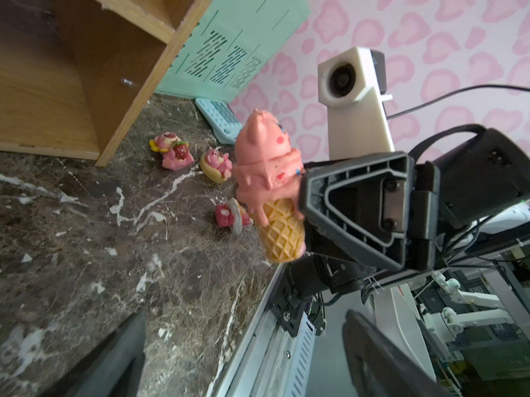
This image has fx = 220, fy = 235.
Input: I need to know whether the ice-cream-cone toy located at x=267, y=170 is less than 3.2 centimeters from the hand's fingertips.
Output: No
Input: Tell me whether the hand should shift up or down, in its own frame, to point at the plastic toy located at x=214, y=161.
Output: Down
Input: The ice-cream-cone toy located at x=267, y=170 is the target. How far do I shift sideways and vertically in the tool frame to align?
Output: Right by 1.0 centimeters and up by 5.3 centimeters
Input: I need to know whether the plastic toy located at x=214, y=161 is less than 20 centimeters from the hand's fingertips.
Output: No
